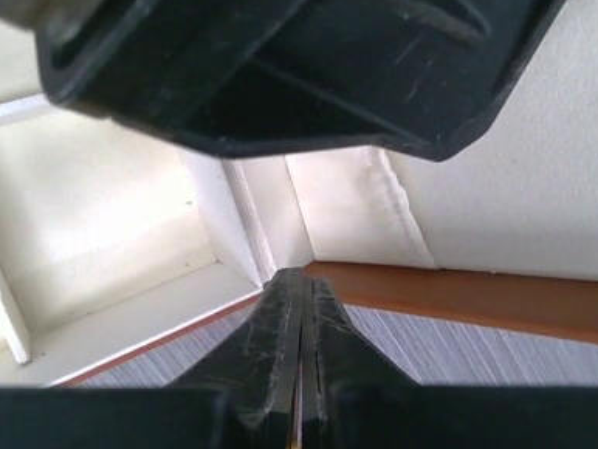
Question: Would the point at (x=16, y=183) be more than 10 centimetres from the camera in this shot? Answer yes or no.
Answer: Yes

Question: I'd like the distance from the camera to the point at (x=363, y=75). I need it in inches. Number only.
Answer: 3.2

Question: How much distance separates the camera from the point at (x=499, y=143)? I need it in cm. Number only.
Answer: 14.5

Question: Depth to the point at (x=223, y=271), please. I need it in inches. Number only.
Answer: 9.7

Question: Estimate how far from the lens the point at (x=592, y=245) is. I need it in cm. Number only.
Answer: 13.8

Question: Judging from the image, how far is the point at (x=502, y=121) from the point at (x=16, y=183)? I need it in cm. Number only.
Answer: 17.8

